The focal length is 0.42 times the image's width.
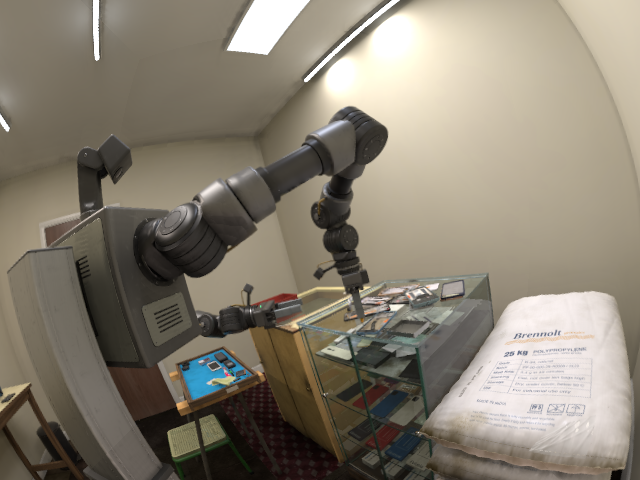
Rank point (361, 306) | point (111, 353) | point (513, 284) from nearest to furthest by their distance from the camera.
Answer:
point (111, 353)
point (361, 306)
point (513, 284)

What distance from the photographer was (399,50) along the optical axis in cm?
134.1

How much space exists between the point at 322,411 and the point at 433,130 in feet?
5.299

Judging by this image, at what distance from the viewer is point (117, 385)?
1713 mm

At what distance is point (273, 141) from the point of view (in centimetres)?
271.4

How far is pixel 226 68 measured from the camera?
157.7 centimetres

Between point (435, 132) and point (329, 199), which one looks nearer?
point (329, 199)

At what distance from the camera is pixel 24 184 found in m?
1.373

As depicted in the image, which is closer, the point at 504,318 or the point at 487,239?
the point at 504,318

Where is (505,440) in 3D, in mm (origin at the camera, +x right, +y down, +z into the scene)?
(375, 405, 337)

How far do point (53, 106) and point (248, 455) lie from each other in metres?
2.708

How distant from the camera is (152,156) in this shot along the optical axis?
2236mm

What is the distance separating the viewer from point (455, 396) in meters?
0.526

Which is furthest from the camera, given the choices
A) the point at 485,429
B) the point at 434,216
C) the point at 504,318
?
the point at 434,216

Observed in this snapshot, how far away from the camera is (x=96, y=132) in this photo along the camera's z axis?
5.161 ft

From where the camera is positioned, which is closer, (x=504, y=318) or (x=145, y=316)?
(x=145, y=316)

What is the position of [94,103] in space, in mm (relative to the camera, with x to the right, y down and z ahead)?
(-1620, -981, 1252)

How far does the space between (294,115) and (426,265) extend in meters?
1.776

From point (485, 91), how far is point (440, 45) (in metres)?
0.392

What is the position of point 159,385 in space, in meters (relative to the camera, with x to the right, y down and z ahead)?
(-1.526, 1.383, 1.957)

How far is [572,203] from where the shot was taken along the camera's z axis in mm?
839

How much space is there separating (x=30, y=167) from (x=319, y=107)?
111.58 inches

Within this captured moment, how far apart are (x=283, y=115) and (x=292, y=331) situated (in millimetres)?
2147
